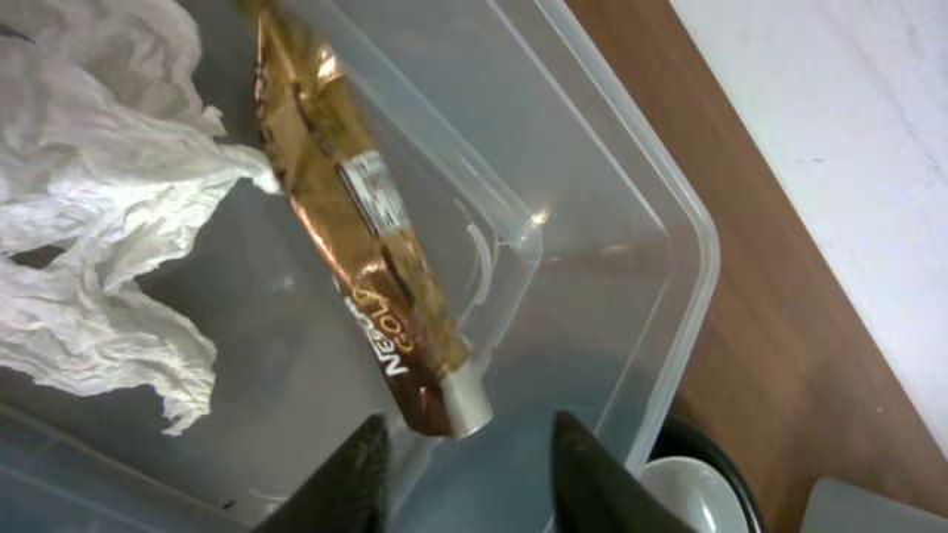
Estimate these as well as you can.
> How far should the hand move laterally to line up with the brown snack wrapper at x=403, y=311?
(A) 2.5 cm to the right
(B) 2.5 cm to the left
B
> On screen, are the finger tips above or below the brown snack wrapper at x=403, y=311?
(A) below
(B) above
A
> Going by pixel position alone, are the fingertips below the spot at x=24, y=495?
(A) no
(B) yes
A
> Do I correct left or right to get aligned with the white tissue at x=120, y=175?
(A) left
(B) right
A
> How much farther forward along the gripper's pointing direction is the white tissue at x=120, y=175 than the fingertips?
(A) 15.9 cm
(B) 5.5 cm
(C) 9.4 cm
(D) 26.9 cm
B
